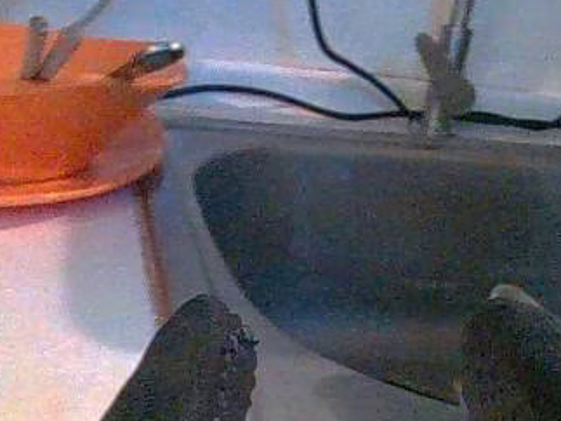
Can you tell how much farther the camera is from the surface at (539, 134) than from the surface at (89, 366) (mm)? 429
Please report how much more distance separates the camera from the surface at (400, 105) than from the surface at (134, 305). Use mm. 349
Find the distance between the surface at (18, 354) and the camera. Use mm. 219
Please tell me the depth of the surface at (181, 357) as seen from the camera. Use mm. 84
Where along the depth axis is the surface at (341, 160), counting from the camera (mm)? 531
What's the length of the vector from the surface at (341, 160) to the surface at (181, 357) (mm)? 453
